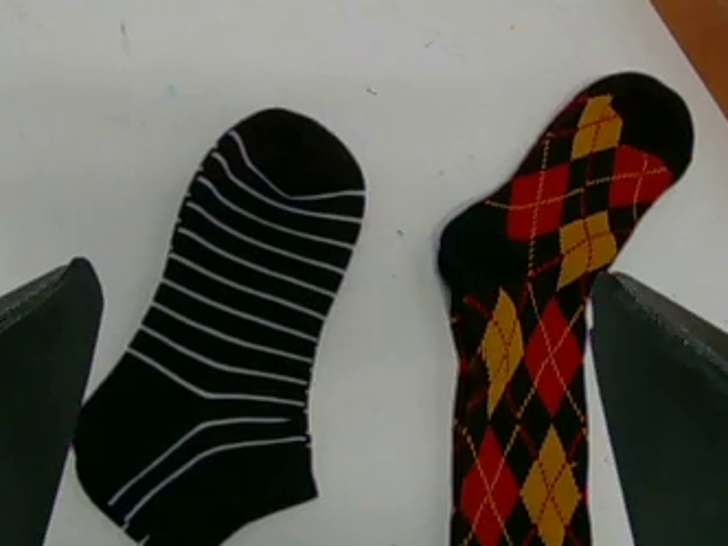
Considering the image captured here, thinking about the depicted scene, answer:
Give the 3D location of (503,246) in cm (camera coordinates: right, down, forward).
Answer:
(7.1, -1.4, 43.8)

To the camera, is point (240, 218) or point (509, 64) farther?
point (509, 64)

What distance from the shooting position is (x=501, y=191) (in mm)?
449

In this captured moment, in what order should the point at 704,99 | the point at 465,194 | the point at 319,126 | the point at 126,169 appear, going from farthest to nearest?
1. the point at 704,99
2. the point at 465,194
3. the point at 319,126
4. the point at 126,169

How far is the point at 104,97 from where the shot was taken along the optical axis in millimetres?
381

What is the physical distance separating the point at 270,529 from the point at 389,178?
0.174 m

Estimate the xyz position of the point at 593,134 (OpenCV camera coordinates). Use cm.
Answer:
(13.0, -7.8, 47.8)

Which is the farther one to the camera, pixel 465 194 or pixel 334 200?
pixel 465 194

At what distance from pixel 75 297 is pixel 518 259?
0.327m

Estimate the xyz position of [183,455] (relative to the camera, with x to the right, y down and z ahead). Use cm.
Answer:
(-7.4, 7.4, 36.1)

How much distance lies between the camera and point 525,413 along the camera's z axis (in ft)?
1.408

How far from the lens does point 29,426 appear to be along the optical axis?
0.406 ft

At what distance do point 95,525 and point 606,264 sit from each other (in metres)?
0.277

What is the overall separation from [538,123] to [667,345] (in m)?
0.385

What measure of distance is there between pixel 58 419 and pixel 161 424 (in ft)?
0.760

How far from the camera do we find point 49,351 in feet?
0.426

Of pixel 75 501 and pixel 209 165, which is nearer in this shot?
pixel 75 501

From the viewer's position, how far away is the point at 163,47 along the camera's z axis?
397 millimetres

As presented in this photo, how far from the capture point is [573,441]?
435mm

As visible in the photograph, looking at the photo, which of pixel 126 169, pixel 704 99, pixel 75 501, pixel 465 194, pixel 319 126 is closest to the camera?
pixel 75 501

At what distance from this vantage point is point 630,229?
1.559 ft

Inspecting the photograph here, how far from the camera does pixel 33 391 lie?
0.407 feet

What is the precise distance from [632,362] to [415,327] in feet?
0.973
